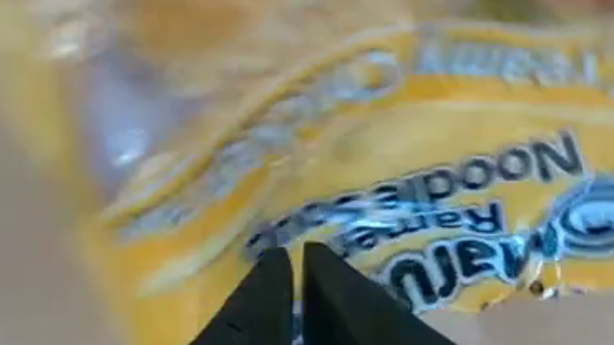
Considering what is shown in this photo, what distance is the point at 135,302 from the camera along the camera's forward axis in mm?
134

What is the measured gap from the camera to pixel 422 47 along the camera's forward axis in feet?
0.448

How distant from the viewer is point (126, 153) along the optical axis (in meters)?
0.131

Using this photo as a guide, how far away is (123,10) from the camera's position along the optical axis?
0.128 meters

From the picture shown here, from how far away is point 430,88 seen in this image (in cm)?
13.7

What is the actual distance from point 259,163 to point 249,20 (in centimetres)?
3.5

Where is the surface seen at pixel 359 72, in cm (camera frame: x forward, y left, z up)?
(13.4, -1.2, 2.4)

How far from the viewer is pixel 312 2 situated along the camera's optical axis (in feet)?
0.435

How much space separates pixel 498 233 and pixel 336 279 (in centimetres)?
6.6

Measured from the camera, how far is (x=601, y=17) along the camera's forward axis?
0.480ft

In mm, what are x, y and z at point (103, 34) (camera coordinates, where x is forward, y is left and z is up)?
(128, 50, 34)

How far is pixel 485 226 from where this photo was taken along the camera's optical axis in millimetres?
139

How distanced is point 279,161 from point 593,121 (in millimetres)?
80

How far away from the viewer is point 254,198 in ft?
0.438

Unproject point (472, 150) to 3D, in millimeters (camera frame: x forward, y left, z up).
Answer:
(139, -40, 5)

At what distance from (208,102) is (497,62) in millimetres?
72

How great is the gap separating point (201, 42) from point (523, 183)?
87 mm

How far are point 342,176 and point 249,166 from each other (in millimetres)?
23
